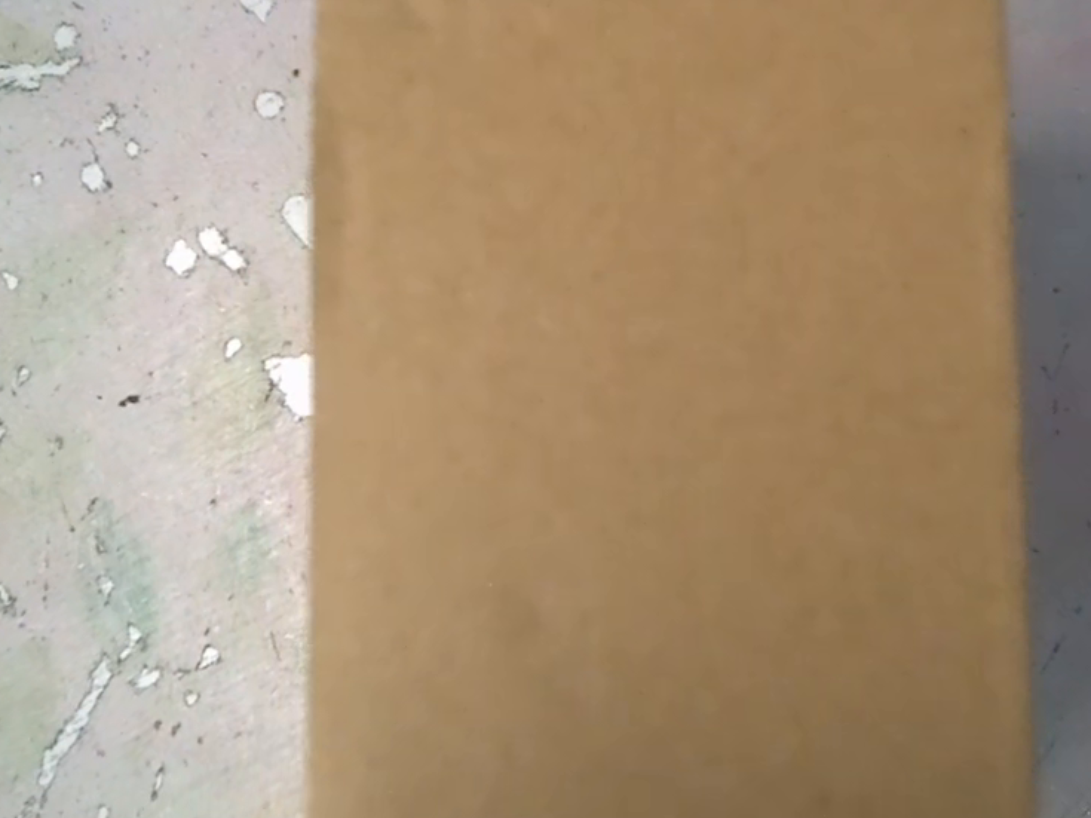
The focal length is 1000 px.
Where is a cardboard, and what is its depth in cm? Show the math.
Pixel: (673, 710)
Edge pixels: (313, 450), (1018, 426)
Apparent size = sqrt((1018 - 313)^2 + (450 - 426)^2) = 705 px
Real size ≈ 4.7 cm
Depth = focal length * real size / apparent size = 1000 * 4.7 / 705 = 6.7 cm
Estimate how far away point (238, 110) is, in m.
0.246
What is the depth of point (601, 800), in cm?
6.6
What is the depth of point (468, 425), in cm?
6.8
